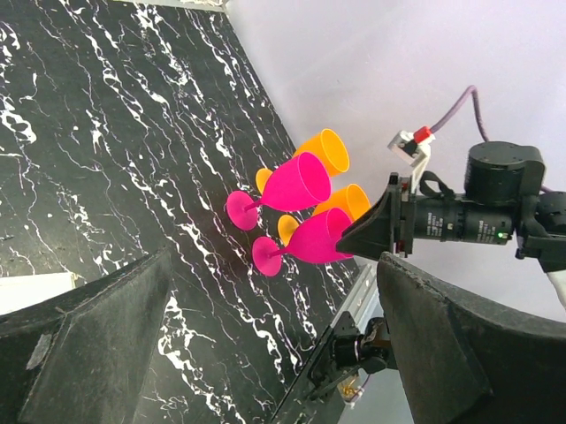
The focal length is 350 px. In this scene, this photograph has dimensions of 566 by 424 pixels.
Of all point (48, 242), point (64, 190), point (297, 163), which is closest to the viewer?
point (48, 242)

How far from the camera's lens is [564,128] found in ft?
1.94

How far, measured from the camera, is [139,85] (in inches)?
21.36

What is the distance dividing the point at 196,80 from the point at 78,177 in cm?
31.6

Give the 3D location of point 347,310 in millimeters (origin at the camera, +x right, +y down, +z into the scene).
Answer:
(158, 216, 775)

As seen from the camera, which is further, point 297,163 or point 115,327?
point 297,163

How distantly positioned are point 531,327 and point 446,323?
0.02 m

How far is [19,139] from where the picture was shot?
0.39 m

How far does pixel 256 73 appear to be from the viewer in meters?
0.81

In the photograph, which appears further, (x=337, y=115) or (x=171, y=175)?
(x=337, y=115)

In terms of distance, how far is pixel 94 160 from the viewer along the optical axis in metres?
0.45

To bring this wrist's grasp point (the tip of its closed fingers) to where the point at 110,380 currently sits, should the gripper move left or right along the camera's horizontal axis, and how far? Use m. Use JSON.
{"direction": "left", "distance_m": 0.044}

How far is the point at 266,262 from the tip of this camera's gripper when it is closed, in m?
0.49

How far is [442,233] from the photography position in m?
0.42

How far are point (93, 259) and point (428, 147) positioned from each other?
1.373ft

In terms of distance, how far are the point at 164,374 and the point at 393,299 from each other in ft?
1.29

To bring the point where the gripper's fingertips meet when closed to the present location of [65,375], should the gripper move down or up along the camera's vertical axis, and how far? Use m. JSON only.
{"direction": "down", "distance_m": 0.017}

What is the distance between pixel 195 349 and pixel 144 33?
52.1cm

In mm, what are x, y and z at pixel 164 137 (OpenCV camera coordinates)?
(-177, -122, 548)

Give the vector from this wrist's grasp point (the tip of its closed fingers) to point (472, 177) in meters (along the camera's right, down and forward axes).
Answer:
(0.219, -0.059, 0.232)

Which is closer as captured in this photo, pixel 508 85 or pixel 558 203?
pixel 558 203

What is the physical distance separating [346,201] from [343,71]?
13.34 inches

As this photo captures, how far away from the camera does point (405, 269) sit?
117mm

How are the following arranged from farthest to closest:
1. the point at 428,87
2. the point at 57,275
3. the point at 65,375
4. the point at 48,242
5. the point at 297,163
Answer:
the point at 428,87
the point at 297,163
the point at 48,242
the point at 57,275
the point at 65,375

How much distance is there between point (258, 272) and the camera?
0.61 m

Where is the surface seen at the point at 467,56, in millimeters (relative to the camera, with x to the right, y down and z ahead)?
(349, -290, 628)

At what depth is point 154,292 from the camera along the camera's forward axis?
5.05 inches
